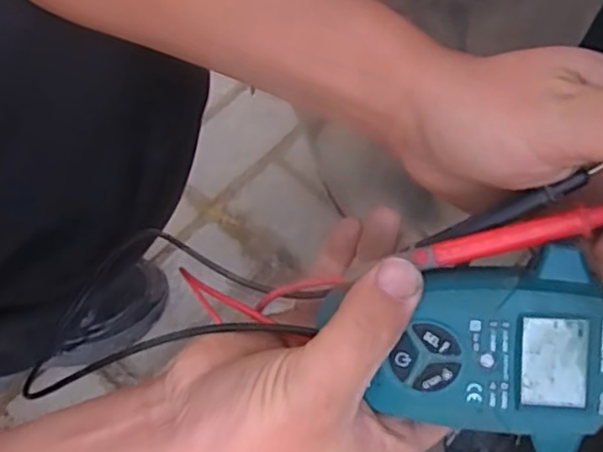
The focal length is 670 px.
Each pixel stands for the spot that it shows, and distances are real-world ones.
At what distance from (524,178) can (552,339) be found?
0.06 meters

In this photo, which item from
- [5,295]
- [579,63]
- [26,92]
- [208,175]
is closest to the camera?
[579,63]

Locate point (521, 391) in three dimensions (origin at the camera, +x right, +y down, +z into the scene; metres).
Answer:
(0.080, 0.060, 0.240)

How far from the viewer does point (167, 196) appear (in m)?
0.39

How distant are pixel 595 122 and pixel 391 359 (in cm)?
10.8

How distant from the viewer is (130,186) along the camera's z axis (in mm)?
386

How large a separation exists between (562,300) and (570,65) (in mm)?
81

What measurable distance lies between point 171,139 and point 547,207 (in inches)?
8.71

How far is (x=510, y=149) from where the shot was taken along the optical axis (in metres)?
0.23

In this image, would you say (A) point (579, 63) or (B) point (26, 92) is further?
(B) point (26, 92)

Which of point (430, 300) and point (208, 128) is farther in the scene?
point (208, 128)

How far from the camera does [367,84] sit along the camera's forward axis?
265 mm

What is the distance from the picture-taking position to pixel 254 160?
0.82 m

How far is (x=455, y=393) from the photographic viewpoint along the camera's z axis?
0.801ft

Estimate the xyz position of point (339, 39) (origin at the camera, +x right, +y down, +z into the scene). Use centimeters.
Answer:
(1.5, -7.4, 26.3)

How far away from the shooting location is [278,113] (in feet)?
2.75

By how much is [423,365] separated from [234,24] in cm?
15.4

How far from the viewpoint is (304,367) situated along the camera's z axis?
0.23 m

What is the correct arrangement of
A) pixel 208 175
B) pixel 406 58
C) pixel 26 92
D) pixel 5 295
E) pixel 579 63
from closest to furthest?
1. pixel 579 63
2. pixel 406 58
3. pixel 26 92
4. pixel 5 295
5. pixel 208 175

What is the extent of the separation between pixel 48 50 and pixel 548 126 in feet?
0.90

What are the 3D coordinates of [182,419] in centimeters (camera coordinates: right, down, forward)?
(-4.2, 7.0, 24.0)

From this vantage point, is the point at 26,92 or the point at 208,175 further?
the point at 208,175

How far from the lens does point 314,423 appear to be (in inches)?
8.87
